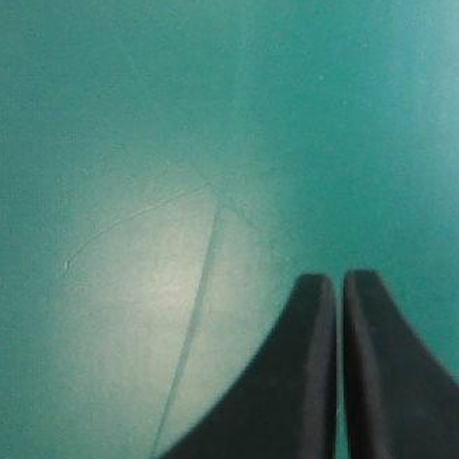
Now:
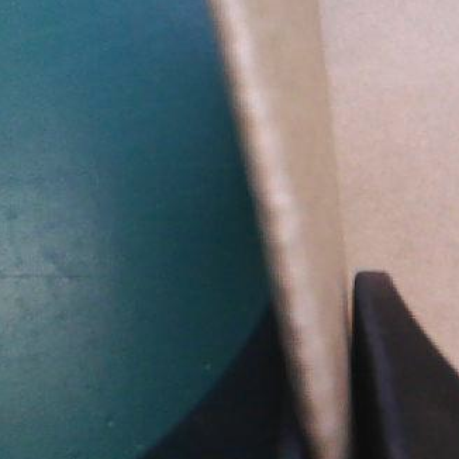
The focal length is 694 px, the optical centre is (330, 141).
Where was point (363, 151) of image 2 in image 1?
out of view
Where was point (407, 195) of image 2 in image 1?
out of view
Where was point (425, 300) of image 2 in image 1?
out of view
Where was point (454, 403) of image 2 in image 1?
on the gripper
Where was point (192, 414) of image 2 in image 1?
on the gripper
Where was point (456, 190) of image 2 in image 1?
out of view
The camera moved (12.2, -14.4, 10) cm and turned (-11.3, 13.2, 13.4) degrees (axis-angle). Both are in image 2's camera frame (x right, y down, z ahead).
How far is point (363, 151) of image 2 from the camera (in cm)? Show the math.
Match in image 1: out of view, so can't triangulate
Estimated depth ~ 17.6 cm
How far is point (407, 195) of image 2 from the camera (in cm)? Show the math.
Match in image 1: out of view, so can't triangulate
Estimated depth ~ 17.8 cm
